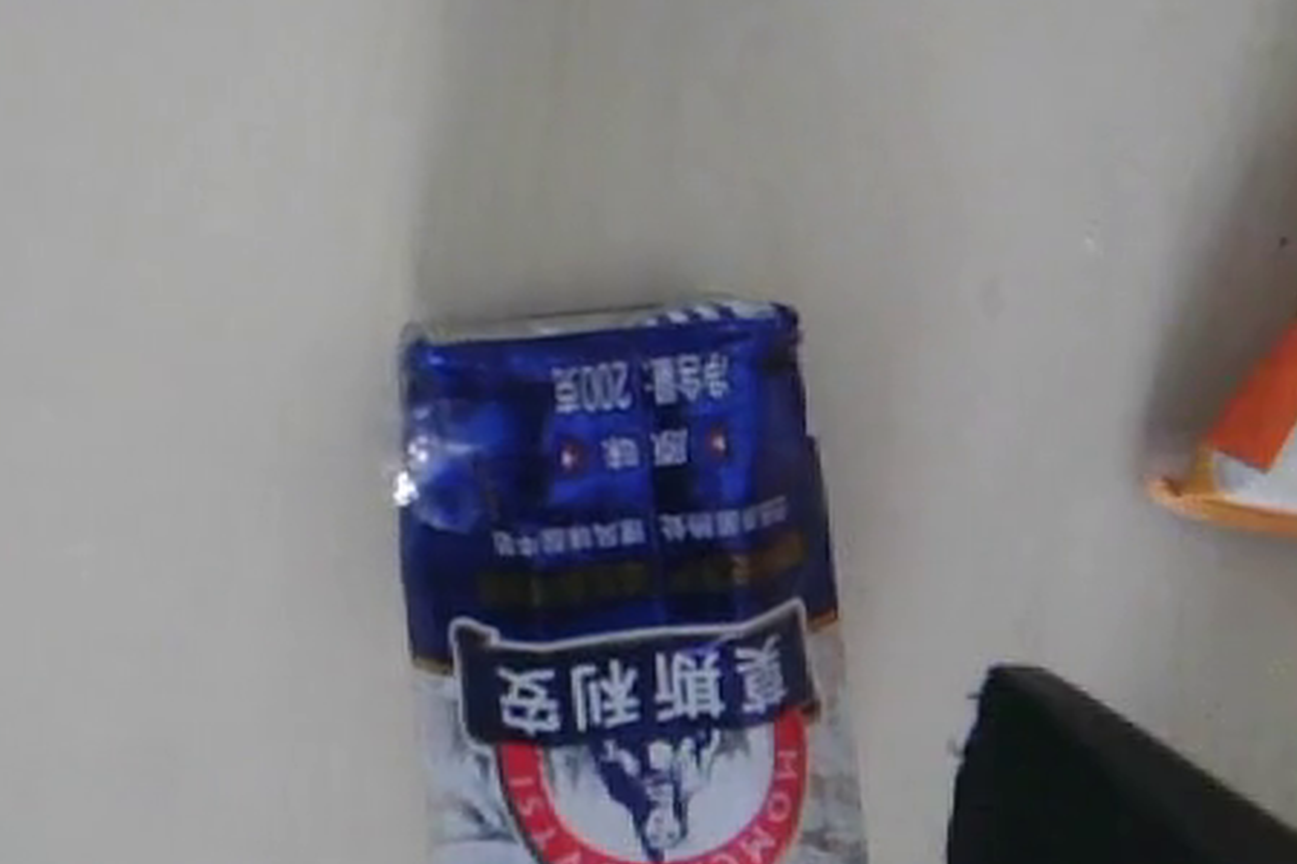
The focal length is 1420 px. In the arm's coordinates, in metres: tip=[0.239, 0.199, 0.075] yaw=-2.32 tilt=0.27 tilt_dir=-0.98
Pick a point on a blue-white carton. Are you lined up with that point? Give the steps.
Blue-white carton: at (631, 677)
Going straight down, the gripper lands at: (419, 611)
Offset right in the picture ≈ 0.023 m
Offset up in the picture ≈ -0.006 m
Picture right, in the arm's axes = (cos(yaw), sin(yaw)) = (cos(-2.32), sin(-2.32)) = (-0.681, -0.732)
Picture up, in the arm's axes = (-sin(yaw), cos(yaw)) = (0.732, -0.681)
Move = offset right · picture right + offset up · picture up = 0.023 · (-0.681, -0.732) + (-0.006) · (0.732, -0.681) = (-0.020, -0.013) m
Goal = tip + move = (0.239, 0.199) + (-0.020, -0.013) = (0.219, 0.186) m
Length of the move = √((-0.020)² + (-0.013)²) = 0.024 m
Lined up (within 0.02 m)? 0.024 ≥ 0.02, so no
